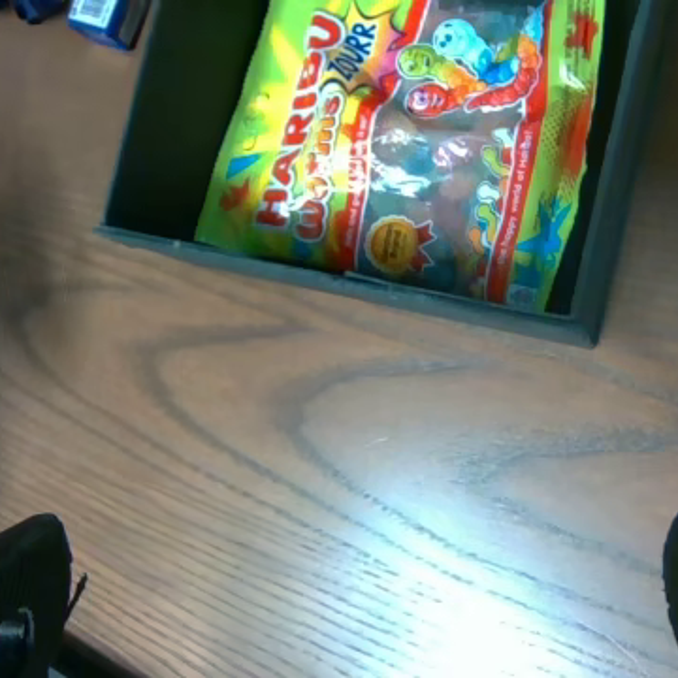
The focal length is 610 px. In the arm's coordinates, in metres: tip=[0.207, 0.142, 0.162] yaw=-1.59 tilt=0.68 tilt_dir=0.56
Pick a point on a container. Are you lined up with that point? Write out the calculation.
Container: pixel (206, 31)
Where the gripper would land if it went straight down: (529, 468)
Error right in the image ≈ -0.136 m
Error up in the image ≈ 0.200 m
Image right, in the arm's axes = (cos(yaw), sin(yaw)) = (cos(-1.59), sin(-1.59)) = (-0.019, -1.000)
Image up, in the arm's axes = (-sin(yaw), cos(yaw)) = (1.000, -0.019)
Move = error right * image right + error up * image up = -0.136 * (-0.019, -1.000) + 0.200 * (1.000, -0.019) = (0.203, 0.132) m
New position = tip + move = (0.207, 0.142) + (0.203, 0.132) = (0.410, 0.274) m
Length of the move = sqrt(0.203^2 + 0.132^2) = 0.242 m
Lined up (within 0.02 m)? 0.242 >= 0.02, so no
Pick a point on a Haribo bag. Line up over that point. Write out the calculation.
Haribo bag: pixel (398, 172)
Where the gripper would land if it went straight down: (529, 468)
Error right in the image ≈ -0.049 m
Error up in the image ≈ 0.126 m
Image right, in the arm's axes = (cos(yaw), sin(yaw)) = (cos(-1.59), sin(-1.59)) = (-0.019, -1.000)
Image up, in the arm's axes = (-sin(yaw), cos(yaw)) = (1.000, -0.019)
Move = error right * image right + error up * image up = -0.049 * (-0.019, -1.000) + 0.126 * (1.000, -0.019) = (0.127, 0.047) m
New position = tip + move = (0.207, 0.142) + (0.127, 0.047) = (0.334, 0.189) m
Length of the move = sqrt(0.127^2 + 0.047^2) = 0.135 m
Lined up before moving (within 0.02 m)? 0.135 >= 0.02, so no
